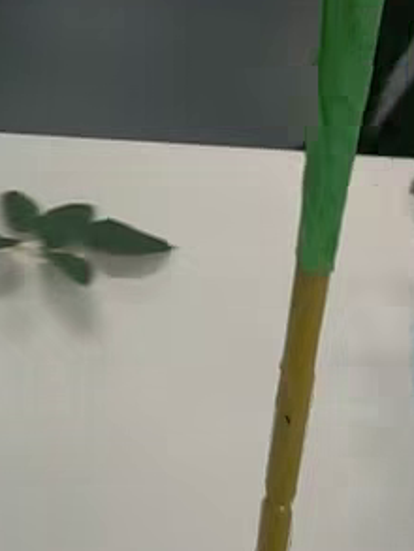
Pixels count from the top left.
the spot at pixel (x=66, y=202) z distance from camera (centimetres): 54.6
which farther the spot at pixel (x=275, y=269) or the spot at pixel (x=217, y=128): spot at pixel (x=217, y=128)
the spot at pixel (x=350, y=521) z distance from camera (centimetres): 46.2
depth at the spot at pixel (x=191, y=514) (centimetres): 42.3
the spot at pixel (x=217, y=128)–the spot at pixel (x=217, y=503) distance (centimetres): 166.8
